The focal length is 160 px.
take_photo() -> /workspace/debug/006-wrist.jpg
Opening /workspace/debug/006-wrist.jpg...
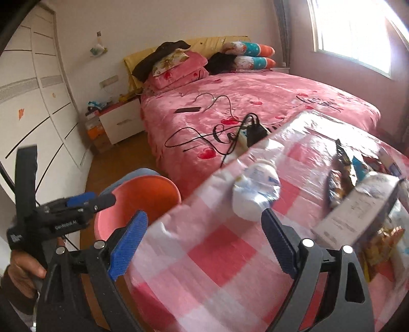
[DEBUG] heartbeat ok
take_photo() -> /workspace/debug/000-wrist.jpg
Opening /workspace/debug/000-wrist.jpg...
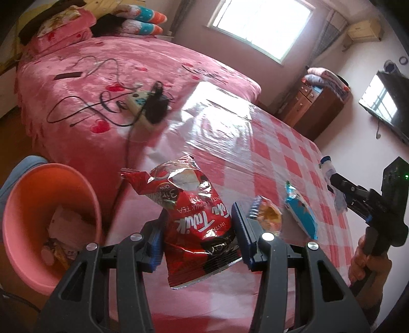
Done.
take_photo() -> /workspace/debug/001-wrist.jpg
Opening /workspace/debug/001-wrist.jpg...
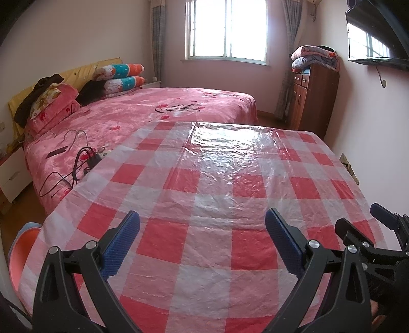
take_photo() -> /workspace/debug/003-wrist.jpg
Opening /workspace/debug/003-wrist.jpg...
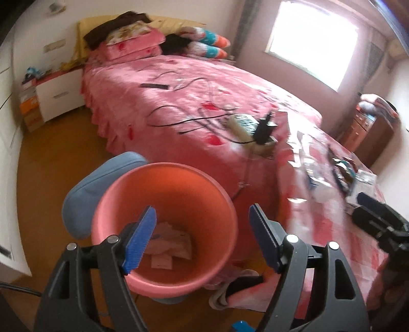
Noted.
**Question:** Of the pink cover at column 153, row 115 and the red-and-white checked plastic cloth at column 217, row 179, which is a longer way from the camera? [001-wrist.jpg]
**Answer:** the pink cover

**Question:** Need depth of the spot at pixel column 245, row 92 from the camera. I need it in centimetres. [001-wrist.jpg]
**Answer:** 227 centimetres

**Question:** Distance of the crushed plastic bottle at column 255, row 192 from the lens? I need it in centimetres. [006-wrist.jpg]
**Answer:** 18 centimetres

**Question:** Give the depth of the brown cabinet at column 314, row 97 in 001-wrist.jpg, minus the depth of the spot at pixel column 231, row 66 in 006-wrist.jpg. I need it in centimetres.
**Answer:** -62 centimetres

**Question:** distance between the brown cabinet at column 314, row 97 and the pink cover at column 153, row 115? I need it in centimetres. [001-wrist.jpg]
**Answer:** 134 centimetres

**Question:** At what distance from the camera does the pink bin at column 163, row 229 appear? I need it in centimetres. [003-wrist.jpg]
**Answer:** 32 centimetres

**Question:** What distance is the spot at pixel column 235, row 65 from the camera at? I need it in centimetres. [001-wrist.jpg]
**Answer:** 209 centimetres

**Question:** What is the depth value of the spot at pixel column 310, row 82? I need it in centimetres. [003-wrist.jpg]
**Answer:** 183 centimetres

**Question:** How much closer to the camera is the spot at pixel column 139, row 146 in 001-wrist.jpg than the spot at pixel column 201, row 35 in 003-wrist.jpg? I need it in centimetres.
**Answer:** 103 centimetres

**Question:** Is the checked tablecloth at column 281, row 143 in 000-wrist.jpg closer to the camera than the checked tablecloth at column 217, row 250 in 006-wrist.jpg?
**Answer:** no

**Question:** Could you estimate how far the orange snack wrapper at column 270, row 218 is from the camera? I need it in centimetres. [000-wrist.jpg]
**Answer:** 20 centimetres

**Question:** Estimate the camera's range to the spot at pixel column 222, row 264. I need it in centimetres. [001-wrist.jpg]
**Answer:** 15 centimetres

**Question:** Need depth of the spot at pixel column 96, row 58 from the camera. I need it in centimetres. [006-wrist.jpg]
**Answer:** 122 centimetres

